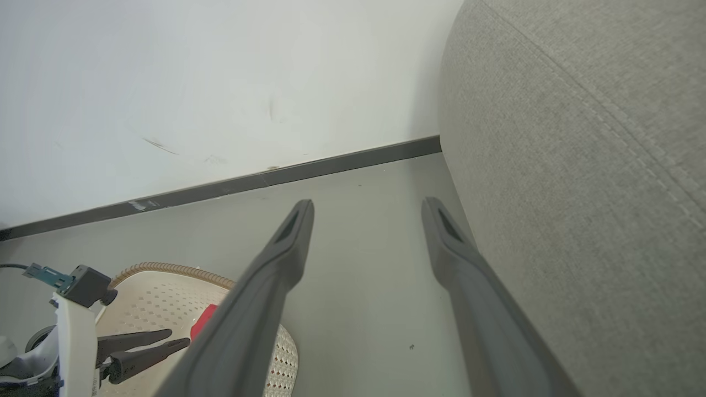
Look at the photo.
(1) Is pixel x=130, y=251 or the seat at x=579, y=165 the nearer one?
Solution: the seat at x=579, y=165
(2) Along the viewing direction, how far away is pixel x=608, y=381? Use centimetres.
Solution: 11.6 centimetres
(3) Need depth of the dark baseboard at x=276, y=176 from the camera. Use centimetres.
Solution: 60.0 centimetres
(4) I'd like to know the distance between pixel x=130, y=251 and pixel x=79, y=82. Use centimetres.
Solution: 36.5 centimetres
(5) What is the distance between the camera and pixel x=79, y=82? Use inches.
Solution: 16.2 inches
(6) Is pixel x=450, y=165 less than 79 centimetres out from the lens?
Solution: yes
